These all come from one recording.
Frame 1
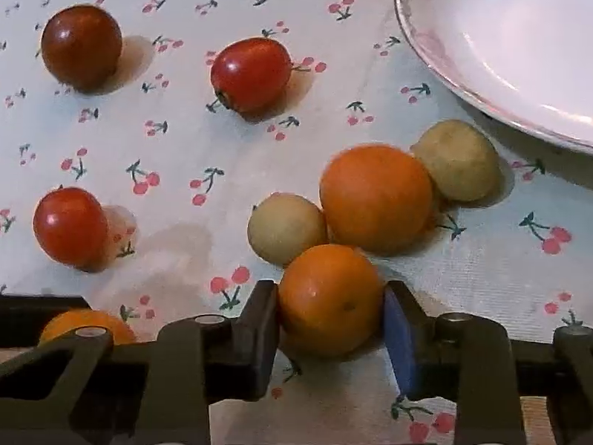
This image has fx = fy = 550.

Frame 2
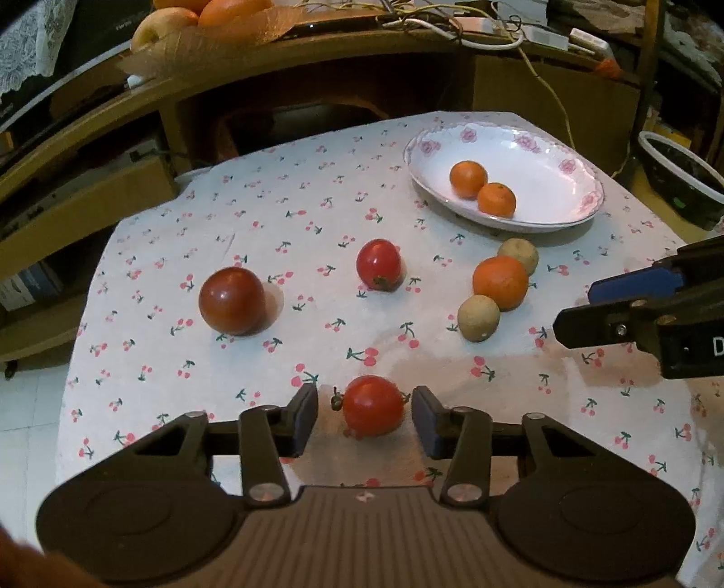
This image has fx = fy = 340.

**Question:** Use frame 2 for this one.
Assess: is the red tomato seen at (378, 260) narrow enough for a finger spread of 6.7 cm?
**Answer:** yes

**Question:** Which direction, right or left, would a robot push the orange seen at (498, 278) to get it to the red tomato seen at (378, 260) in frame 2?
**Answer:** left

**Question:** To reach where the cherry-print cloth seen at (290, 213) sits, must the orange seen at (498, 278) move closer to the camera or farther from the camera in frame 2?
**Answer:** farther

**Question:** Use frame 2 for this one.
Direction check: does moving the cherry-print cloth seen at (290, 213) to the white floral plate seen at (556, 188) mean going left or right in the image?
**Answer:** right

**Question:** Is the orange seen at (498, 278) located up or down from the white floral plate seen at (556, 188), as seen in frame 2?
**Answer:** down

